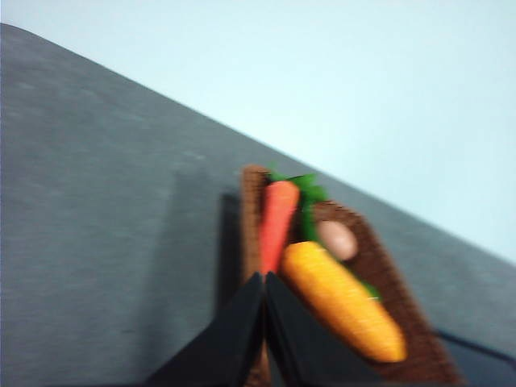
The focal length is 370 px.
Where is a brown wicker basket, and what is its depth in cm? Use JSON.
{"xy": [402, 318], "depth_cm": 36.9}
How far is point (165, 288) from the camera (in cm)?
30.6
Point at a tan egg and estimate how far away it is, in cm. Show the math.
Location: (337, 239)
Endpoints: (320, 221), (354, 255)
Span in pixels = √((354 - 320)² + (255 - 221)²) = 48 px
Actual span ≈ 6.0 cm
Distance = focal length × actual span / span in pixels = 370 × 6.0 / 48 = 46.2 cm
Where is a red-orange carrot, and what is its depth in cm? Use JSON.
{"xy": [276, 221], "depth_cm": 39.0}
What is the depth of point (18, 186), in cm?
31.6
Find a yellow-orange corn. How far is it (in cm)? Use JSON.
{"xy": [343, 300], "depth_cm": 33.4}
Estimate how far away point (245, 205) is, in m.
0.364
